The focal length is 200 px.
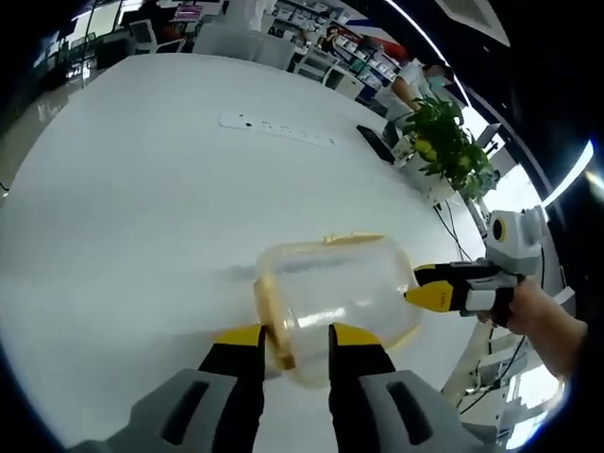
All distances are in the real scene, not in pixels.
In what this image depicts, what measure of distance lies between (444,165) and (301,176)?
19.24 inches

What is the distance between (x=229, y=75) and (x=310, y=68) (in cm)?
254.0

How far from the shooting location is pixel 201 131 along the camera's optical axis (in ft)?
0.851

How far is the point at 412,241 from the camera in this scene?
0.389 meters

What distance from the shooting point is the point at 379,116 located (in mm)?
976

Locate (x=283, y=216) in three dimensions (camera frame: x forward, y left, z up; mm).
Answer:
(251, 19, 22)

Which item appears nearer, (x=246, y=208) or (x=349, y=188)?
(x=246, y=208)

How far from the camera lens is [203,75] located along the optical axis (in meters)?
0.368

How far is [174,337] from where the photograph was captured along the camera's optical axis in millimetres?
130

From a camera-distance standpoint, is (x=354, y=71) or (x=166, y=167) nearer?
(x=166, y=167)

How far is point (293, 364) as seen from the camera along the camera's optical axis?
10.8cm

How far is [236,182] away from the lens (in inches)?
9.55

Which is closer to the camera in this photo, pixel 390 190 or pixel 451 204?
pixel 390 190

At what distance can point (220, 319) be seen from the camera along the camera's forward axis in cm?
15.9

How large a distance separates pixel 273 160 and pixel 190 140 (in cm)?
13.5

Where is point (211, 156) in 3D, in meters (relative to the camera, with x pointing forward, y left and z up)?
(0.245, 0.121, 0.109)

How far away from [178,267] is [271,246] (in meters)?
0.103

